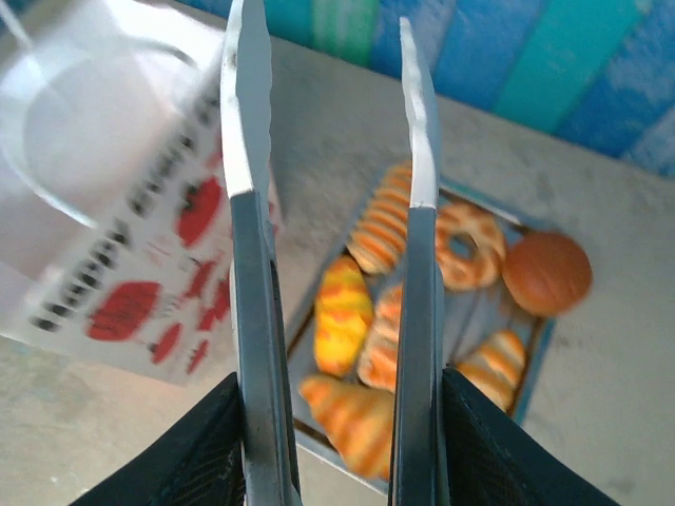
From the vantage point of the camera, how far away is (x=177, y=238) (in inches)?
11.11

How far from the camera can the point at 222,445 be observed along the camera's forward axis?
7.4 centimetres

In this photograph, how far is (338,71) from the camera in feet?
1.968

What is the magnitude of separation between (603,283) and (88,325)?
0.525m

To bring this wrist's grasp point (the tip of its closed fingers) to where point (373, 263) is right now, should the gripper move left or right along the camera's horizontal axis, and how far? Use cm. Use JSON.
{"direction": "right", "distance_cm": 3.9}

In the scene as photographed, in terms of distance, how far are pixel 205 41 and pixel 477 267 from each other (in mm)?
346

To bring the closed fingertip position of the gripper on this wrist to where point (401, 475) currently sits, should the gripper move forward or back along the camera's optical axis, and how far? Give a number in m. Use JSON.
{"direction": "back", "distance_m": 0.020}

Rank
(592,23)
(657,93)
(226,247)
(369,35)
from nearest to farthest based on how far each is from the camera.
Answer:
(226,247) → (592,23) → (657,93) → (369,35)

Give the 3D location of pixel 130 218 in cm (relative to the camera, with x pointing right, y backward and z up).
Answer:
(-11.5, -22.9, 1.8)

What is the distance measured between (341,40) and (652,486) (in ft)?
2.142

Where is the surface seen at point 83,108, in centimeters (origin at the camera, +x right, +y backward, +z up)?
(-18.4, -29.6, 10.3)

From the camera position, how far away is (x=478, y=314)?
46.7 cm

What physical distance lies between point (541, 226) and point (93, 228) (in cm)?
48.6

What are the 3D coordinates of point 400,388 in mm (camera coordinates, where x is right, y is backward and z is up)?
(13, -84, -28)

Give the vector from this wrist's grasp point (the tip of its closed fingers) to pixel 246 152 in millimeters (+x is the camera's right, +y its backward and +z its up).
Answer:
(-25, -9, 57)

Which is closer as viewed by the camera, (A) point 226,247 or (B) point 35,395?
(A) point 226,247

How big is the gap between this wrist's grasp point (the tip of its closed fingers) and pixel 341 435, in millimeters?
306

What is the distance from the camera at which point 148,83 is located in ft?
1.110

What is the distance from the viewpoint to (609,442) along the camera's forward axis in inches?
16.56

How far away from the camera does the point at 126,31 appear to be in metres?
0.295

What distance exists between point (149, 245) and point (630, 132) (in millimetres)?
588

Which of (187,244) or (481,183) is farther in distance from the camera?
(481,183)

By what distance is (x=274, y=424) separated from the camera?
7.9 centimetres

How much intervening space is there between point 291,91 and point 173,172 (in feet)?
1.235

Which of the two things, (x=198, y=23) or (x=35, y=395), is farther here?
(x=35, y=395)

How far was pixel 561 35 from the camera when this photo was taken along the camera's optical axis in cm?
46.9

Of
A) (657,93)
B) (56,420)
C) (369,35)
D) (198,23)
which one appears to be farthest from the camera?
(369,35)
